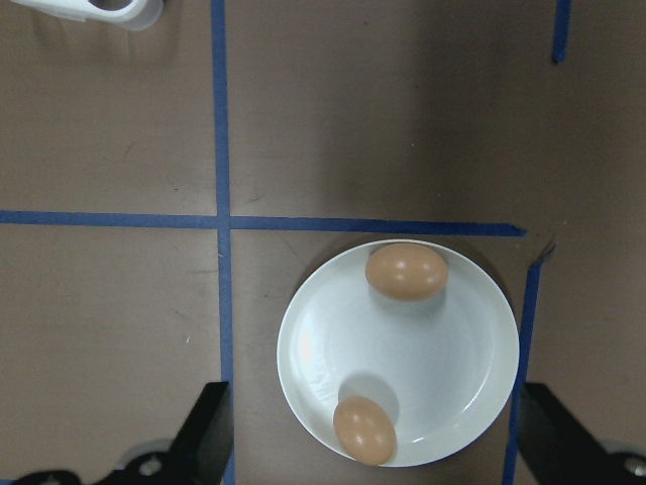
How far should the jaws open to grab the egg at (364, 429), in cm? 4.1 cm
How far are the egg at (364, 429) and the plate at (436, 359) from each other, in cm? 7.8 cm
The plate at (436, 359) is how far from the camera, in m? 0.369 m
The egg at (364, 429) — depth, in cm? 34.6 cm
